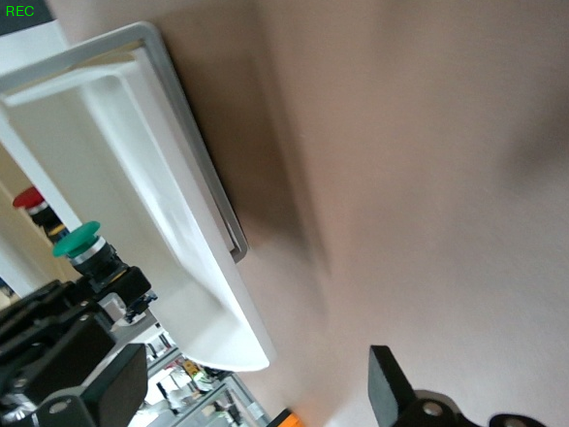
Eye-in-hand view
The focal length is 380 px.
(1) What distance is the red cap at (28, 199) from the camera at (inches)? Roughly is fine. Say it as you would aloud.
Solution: fourteen inches
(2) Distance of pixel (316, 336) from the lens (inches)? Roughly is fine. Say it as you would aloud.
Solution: eighteen inches
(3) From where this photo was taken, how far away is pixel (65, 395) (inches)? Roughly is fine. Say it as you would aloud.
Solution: four inches
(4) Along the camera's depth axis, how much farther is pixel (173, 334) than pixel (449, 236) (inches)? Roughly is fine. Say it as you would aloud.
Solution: eleven inches
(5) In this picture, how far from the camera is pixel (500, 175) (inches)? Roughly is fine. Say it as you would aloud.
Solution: six inches
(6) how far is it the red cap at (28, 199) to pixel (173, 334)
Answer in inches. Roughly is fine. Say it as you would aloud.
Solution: nine inches
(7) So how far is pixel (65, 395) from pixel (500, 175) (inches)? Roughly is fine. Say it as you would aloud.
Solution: seven inches
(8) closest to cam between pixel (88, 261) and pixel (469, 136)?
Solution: pixel (469, 136)
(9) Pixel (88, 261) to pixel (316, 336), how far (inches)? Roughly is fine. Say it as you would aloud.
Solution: eleven inches
